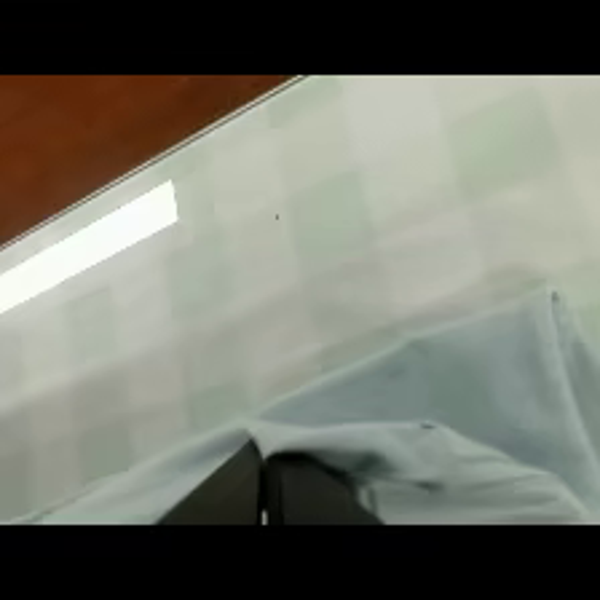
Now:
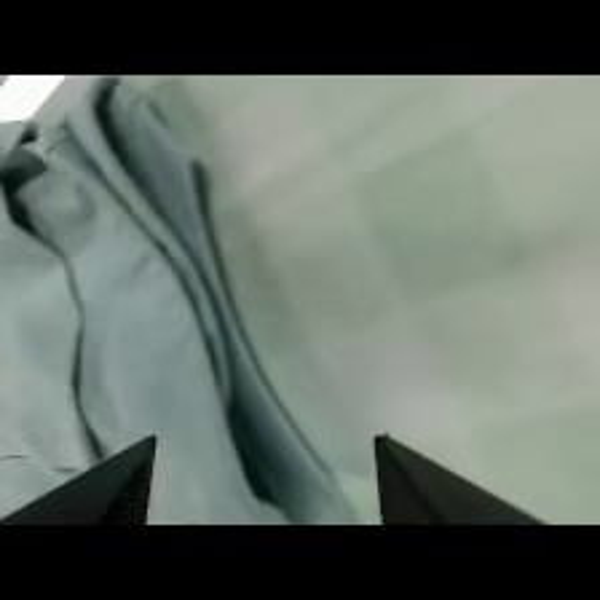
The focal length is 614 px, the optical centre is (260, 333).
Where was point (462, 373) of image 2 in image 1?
out of view
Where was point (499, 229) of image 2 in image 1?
out of view
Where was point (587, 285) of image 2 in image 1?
out of view
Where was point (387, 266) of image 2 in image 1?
out of view
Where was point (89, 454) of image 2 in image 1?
out of view
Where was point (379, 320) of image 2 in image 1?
out of view
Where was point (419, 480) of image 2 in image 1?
on the gripper
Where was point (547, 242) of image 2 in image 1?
out of view
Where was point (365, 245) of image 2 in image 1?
out of view
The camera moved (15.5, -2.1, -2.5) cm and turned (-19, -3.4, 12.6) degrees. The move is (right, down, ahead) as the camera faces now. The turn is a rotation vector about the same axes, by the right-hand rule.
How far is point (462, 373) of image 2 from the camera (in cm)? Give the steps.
Same point in image 1: out of view, so can't triangulate
Depth ≈ 18.4 cm
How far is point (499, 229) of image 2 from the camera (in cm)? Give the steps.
Same point in image 1: out of view, so can't triangulate
Depth ≈ 16.9 cm
